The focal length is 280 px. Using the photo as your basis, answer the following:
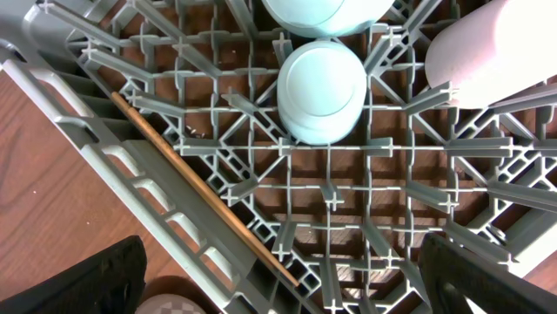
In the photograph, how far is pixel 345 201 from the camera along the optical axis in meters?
0.286

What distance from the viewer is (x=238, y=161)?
28.3 centimetres

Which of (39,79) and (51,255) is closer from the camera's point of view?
(39,79)

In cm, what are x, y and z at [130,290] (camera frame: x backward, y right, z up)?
(-8.6, -4.5, -4.1)

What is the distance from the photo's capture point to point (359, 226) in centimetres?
26.8

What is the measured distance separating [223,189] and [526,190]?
0.848ft

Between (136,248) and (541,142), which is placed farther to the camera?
(541,142)

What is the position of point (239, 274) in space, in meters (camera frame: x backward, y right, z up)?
(-0.238, -0.030, -0.100)

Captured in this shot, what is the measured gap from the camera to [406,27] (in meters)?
0.254

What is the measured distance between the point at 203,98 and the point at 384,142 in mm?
189

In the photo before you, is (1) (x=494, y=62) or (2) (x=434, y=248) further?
(1) (x=494, y=62)

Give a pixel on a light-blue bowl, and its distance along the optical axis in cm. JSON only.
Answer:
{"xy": [321, 87], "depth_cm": 17.8}

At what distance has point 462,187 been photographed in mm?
268

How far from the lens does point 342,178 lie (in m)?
0.286

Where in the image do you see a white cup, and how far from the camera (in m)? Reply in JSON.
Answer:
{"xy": [496, 52], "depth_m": 0.173}

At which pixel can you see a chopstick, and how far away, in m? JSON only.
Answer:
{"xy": [204, 188], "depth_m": 0.276}

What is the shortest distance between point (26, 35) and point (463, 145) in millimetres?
402

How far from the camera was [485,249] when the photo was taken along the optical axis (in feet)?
0.673

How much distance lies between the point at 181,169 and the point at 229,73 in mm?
106

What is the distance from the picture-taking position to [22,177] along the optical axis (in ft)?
1.092
